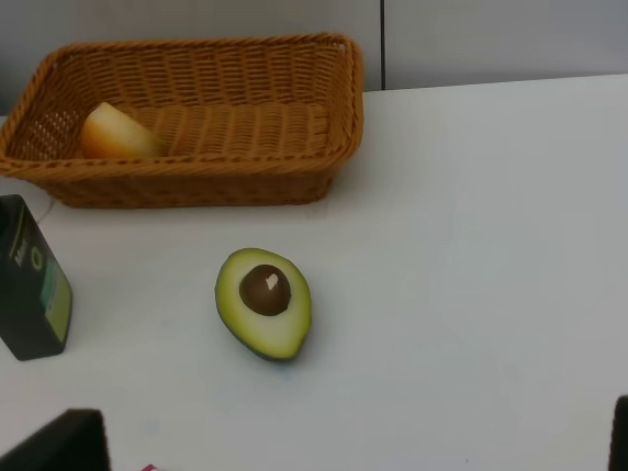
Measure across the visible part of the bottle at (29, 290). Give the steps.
Actual span ≈ 10.7 cm
Edge pixels: (29, 210), (29, 359)
Span in pixels = 359 − 210 = 149 px
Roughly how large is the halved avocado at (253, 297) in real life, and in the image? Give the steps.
Actual span ≈ 7.1 cm
Edge pixels: (217, 280), (309, 325)
Span in pixels = √((309 − 217)² + (325 − 280)²) = 102 px
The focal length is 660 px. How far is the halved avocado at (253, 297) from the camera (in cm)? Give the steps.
Depth = focal length × actual span ÷ span in pixels = 660 × 7.1 ÷ 102 = 45.9 cm
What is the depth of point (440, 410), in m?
0.423
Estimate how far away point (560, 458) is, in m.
0.395
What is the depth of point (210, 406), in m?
0.437
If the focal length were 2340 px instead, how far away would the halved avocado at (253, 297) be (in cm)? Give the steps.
Depth = focal length × actual span ÷ span in pixels = 2340 × 7.1 ÷ 102 = 162.9 cm
